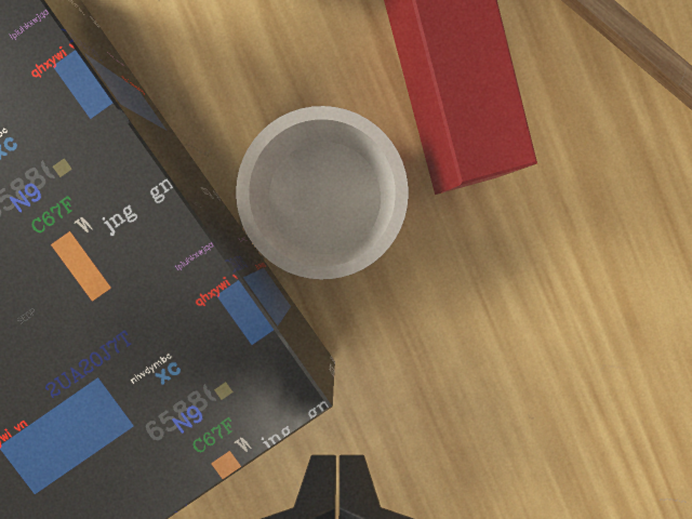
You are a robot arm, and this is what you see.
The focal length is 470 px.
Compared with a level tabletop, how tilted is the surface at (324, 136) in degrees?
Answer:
79
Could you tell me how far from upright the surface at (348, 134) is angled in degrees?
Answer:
7
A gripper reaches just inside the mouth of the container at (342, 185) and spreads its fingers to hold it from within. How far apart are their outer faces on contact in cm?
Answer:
4.7
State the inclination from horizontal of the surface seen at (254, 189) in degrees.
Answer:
84
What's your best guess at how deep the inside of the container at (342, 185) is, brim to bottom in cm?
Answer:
2.2
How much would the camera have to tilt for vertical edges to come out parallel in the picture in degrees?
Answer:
87
